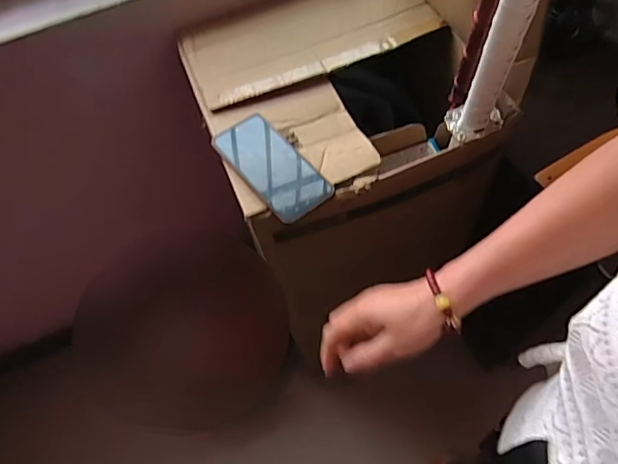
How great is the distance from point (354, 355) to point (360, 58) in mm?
435

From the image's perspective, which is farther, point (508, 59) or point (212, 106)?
point (212, 106)

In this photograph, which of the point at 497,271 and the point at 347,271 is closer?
the point at 497,271

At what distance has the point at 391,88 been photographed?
80.9 cm

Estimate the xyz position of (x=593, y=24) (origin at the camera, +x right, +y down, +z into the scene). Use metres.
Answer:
(0.458, -0.334, 0.769)

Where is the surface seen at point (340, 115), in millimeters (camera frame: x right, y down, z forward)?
(43, -159, 656)

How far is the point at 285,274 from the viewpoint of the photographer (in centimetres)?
75.6

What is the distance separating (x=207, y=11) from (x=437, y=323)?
0.60 metres

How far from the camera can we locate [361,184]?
1.858 ft

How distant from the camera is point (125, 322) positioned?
1.33 m

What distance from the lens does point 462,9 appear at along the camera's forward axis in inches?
24.44

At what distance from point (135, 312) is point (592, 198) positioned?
1.20 meters

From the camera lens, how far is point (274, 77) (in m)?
0.67

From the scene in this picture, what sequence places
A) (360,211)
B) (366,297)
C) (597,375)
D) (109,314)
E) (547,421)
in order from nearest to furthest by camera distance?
(597,375) < (547,421) < (366,297) < (360,211) < (109,314)

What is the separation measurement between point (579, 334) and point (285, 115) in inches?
18.43

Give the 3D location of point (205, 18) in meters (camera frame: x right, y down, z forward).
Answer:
(-0.163, -0.334, 0.758)

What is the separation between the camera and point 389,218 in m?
0.71

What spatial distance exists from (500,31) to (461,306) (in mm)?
256

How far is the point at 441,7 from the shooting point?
687 millimetres

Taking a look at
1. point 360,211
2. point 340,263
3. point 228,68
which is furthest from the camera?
point 340,263

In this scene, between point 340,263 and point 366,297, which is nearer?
point 366,297

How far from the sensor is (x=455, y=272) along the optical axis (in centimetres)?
42.3

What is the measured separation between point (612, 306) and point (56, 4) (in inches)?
29.74
